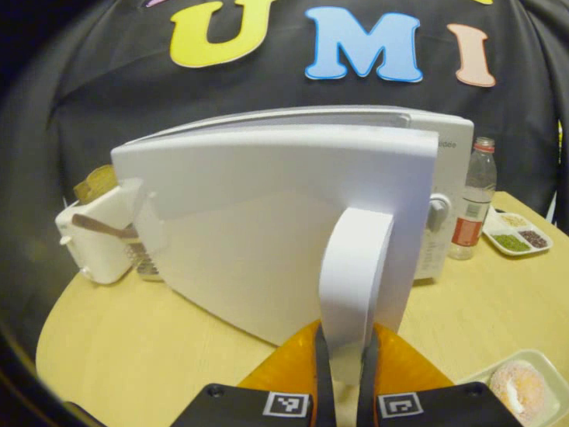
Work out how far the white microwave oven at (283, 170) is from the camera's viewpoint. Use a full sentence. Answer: Seen from the camera, the white microwave oven at (283, 170) lies at a depth of 11.6 cm.
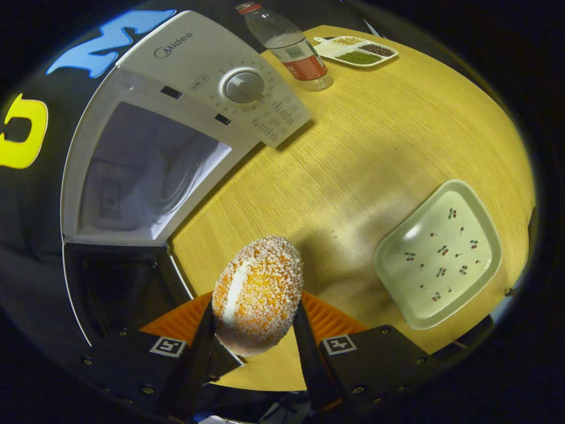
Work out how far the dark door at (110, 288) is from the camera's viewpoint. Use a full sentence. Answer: Seen from the camera, the dark door at (110, 288) lies at a depth of 18.6 cm.
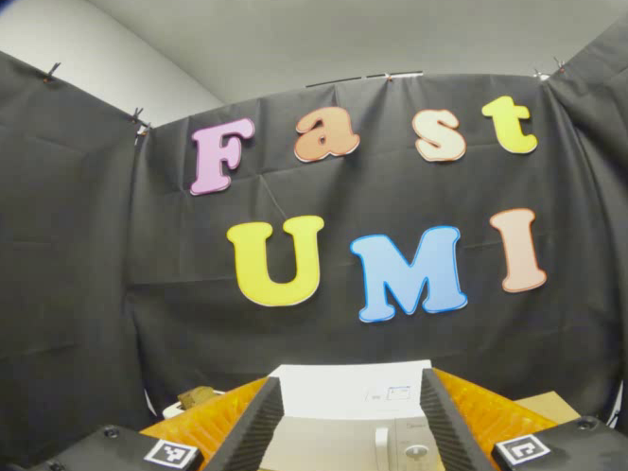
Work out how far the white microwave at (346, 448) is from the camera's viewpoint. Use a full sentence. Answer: Seen from the camera, the white microwave at (346, 448) lies at a depth of 45.5 cm.
